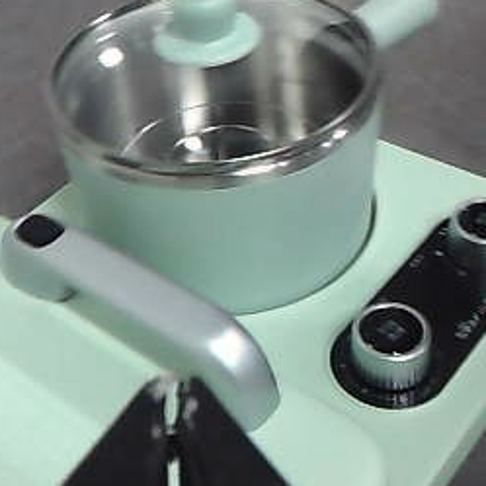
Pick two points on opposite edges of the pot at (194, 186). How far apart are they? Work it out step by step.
Actual size ≈ 16.1 cm
Opposite edges: (54, 62), (373, 161)
Size in the image = sqrt((373 - 54)^2 + (161 - 62)^2) = 334 px
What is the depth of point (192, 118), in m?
0.482
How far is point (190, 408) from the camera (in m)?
0.108
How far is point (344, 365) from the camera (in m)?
0.381
